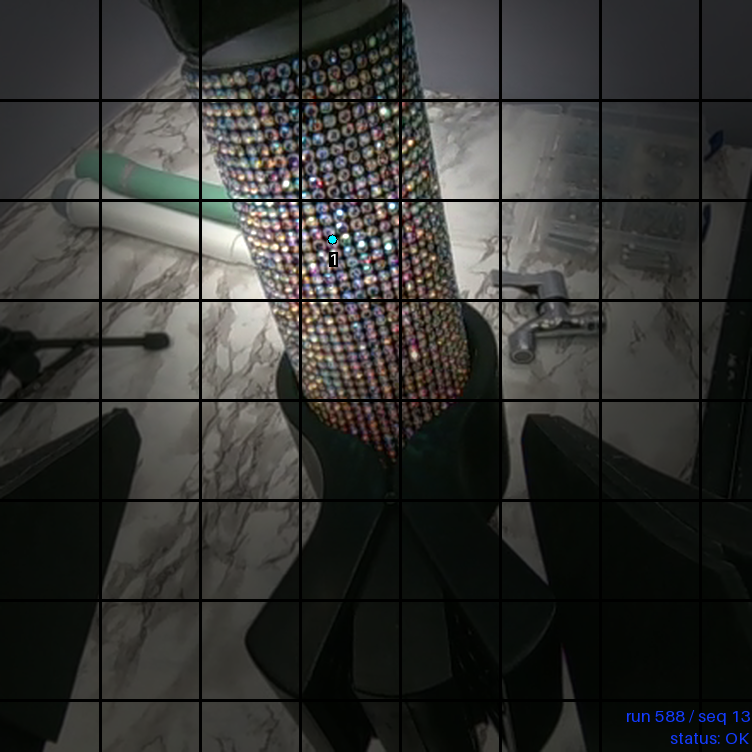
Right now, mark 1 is 0.052 m from the gripper tips.
